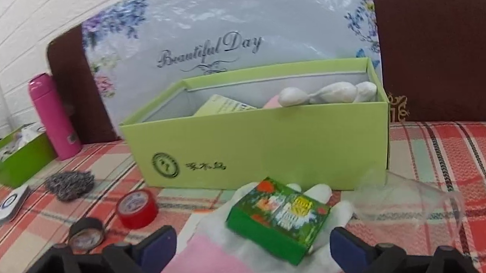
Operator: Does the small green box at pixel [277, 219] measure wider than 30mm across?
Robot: Yes
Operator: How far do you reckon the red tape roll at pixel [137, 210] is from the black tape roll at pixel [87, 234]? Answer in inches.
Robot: 2.5
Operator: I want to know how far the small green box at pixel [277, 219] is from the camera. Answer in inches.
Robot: 7.6
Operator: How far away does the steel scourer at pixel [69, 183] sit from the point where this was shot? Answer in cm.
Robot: 33.3
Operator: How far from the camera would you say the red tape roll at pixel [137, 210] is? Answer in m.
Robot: 0.272
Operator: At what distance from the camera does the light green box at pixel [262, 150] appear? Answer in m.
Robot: 0.256
